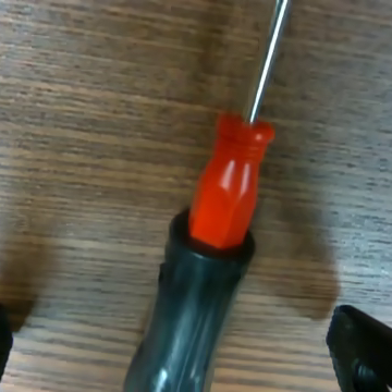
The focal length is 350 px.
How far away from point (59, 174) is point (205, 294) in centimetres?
3.9

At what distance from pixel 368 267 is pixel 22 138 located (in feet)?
0.281

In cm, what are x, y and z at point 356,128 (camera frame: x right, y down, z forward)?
(3.2, -1.3, 7.2)

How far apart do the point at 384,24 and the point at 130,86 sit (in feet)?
0.150

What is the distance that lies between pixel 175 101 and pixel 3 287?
0.209 feet

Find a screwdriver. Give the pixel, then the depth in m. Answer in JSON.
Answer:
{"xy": [221, 212], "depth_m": 0.066}

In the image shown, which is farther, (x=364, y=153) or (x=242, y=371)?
(x=242, y=371)

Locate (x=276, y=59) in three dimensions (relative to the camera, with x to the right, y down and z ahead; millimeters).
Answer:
(14, -24, 64)

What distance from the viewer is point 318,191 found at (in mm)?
79

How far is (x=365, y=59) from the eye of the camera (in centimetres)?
6.5

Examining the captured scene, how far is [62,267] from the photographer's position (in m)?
0.084

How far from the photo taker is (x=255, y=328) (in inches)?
3.92

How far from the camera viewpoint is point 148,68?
0.206ft

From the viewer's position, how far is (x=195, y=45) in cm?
6.2

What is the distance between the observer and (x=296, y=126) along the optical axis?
0.232 feet

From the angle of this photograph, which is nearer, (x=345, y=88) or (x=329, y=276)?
(x=345, y=88)

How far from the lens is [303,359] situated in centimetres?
10.8

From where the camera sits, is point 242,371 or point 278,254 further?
point 242,371
